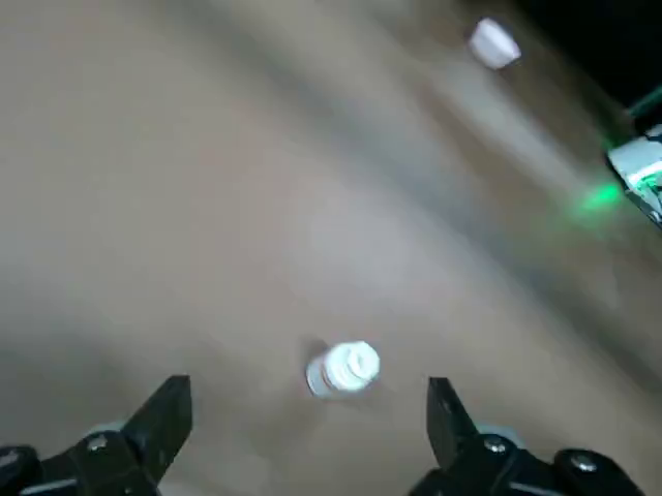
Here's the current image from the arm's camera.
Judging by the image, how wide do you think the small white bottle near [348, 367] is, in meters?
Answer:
0.034 meters
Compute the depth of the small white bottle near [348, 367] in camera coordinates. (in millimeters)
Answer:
280 millimeters
